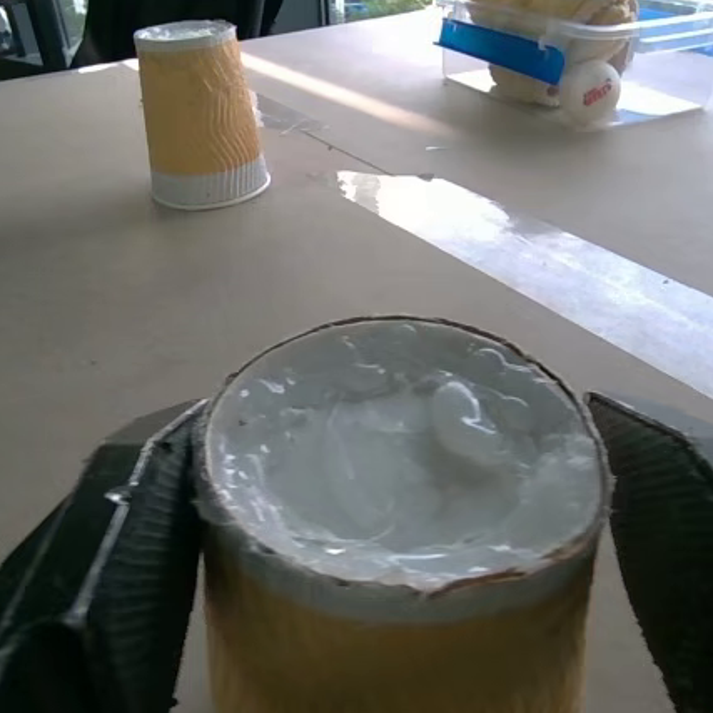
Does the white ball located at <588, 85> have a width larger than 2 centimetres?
Yep

